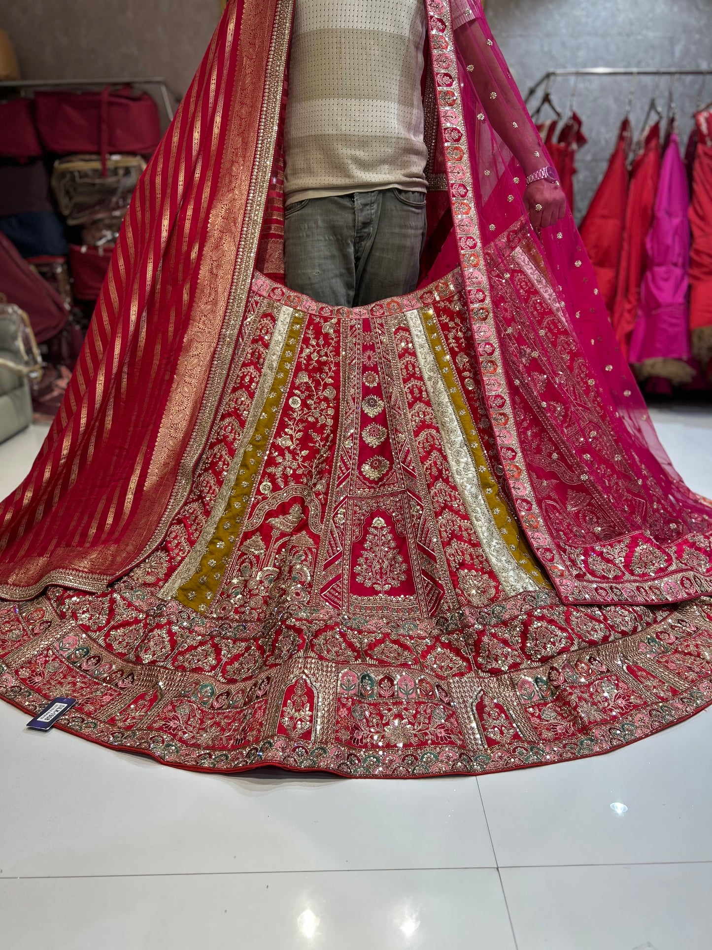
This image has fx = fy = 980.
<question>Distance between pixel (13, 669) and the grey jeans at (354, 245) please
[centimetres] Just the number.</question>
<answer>134.1</answer>
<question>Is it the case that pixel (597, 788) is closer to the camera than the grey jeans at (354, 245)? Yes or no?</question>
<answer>yes</answer>
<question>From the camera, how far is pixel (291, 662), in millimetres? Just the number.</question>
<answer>2152</answer>
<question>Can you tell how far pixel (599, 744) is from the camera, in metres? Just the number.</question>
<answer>2.069</answer>
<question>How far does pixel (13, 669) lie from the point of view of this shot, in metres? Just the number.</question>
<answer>2.255</answer>
